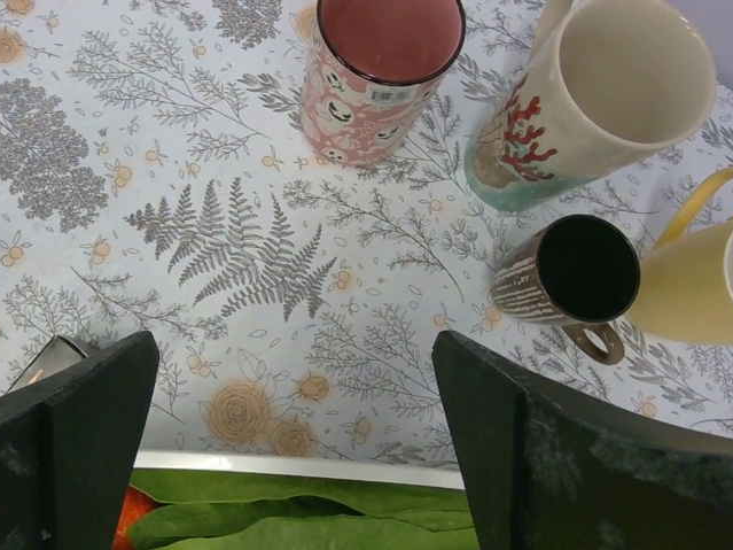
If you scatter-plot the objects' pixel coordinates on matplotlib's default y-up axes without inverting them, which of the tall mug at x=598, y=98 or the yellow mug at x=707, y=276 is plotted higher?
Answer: the yellow mug
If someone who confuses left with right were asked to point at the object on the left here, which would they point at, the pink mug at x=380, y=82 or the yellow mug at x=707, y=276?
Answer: the yellow mug
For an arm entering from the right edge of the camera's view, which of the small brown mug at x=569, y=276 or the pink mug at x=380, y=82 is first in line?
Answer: the small brown mug
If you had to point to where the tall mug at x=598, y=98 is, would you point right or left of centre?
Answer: right
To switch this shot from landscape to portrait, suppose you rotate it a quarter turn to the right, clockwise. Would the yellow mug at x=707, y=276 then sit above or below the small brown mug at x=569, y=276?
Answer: below
